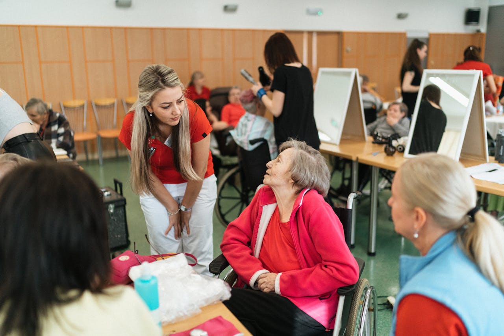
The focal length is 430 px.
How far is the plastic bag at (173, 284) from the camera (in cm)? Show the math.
Edge pixels: (160, 319), (229, 287)
True size: about 25.2 cm
Apparent size = sqrt((229 - 160)^2 + (319 - 287)^2) = 76 px
Depth = focal length * true size / apparent size = 430 * 25.2 / 76 = 142.6 cm
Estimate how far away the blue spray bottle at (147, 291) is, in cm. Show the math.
Edge pixels: (143, 262), (160, 327)
True size: about 17.0 cm
Apparent size = sqrt((160 - 143)^2 + (327 - 262)^2) = 67 px
Depth = focal length * true size / apparent size = 430 * 17.0 / 67 = 109.1 cm
